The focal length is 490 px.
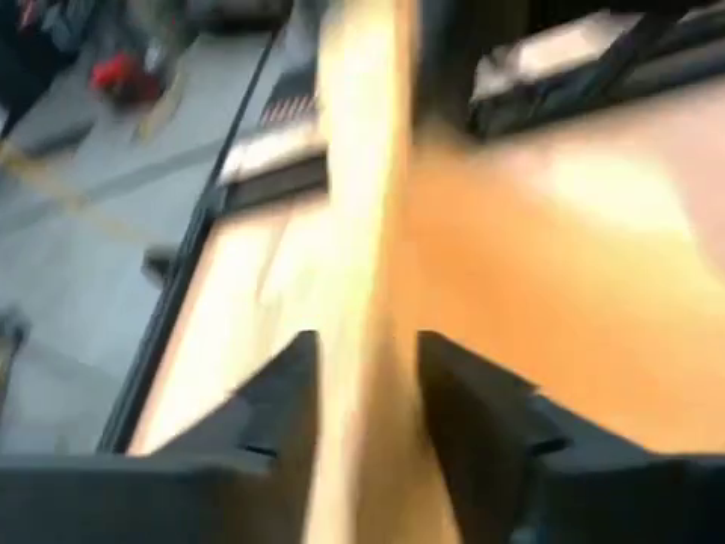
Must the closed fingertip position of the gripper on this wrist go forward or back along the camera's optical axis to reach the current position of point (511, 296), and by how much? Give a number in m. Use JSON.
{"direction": "forward", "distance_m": 0.315}

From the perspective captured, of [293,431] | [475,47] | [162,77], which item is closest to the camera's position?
[293,431]

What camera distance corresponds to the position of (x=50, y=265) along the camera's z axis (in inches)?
104.37

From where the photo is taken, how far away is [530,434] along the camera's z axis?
0.064 meters

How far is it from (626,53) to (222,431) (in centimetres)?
54.8

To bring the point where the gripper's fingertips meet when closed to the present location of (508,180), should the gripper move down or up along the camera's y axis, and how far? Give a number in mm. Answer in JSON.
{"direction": "up", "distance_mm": 113}

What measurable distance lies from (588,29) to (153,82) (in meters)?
3.914

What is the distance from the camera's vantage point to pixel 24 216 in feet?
10.995

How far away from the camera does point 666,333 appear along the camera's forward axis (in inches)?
14.04

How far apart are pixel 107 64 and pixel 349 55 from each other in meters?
4.342

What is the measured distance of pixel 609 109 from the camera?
51.2 cm

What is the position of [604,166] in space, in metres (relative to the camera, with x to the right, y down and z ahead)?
(0.223, -0.097, 0.470)

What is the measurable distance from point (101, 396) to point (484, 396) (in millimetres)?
1992

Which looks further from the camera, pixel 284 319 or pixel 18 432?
pixel 18 432

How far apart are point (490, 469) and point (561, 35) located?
0.656 meters

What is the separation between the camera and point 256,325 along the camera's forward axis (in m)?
0.531

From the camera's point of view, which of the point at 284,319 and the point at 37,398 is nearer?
the point at 284,319

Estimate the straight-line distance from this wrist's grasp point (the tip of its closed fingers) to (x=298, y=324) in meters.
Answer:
0.404

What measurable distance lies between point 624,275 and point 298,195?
395mm

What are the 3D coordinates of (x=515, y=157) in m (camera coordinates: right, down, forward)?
(0.159, -0.119, 0.525)

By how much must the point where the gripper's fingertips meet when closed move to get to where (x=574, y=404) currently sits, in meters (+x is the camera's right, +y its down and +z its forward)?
(0.146, 0.072, 0.241)

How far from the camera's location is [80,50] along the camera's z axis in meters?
4.136

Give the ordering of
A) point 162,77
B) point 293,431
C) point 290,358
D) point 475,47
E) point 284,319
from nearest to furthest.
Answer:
point 293,431 → point 290,358 → point 475,47 → point 284,319 → point 162,77

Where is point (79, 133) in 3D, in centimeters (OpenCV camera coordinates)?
(-246.9, -120.6, 407.0)

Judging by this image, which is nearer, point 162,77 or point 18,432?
point 18,432

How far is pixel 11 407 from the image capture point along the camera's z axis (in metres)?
1.935

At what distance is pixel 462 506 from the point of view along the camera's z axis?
0.277 feet
